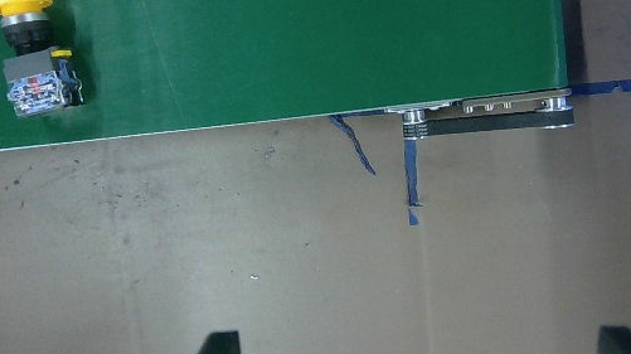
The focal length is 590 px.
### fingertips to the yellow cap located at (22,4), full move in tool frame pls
To get to the yellow cap located at (22,4): 251 mm left, 117 mm up and 250 mm forward.

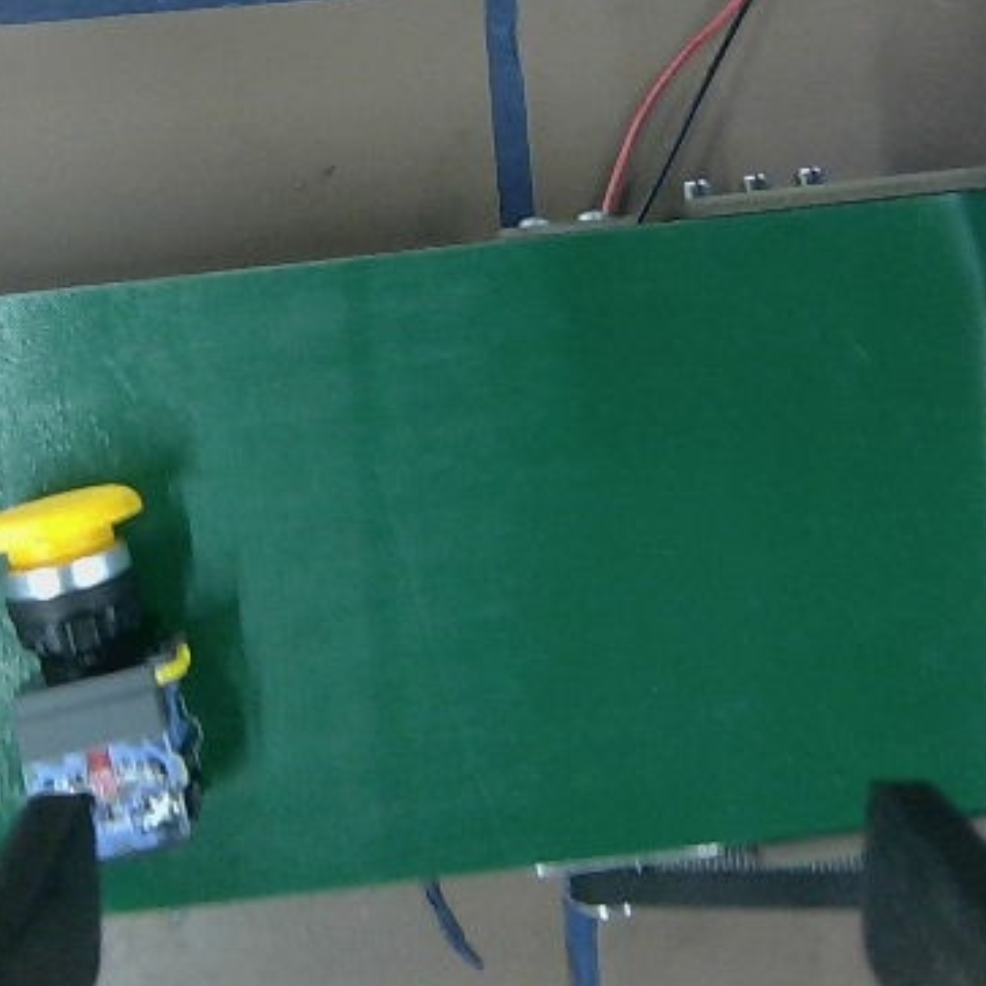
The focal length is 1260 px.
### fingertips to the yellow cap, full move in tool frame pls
To get to the yellow cap: 87 mm left, 4 mm up and 131 mm forward.

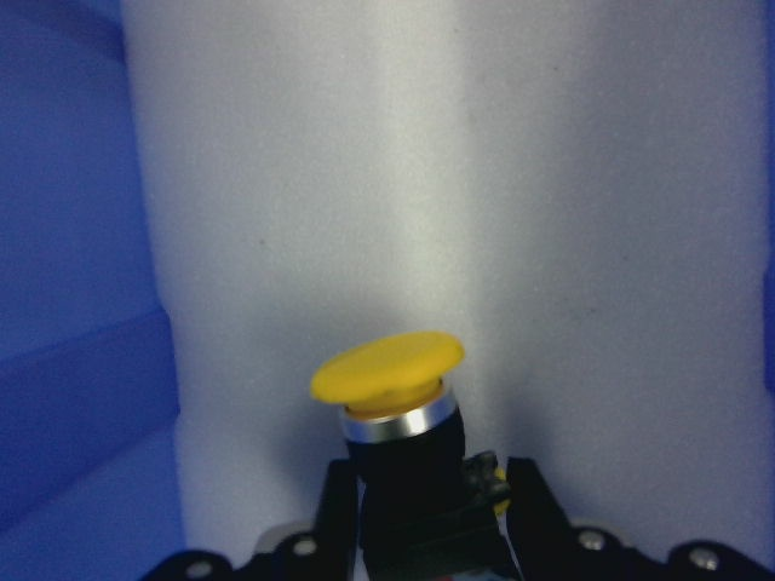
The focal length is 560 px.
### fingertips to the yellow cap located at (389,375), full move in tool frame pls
To get to the yellow cap located at (389,375): 12 mm left, 41 mm up and 25 mm back.

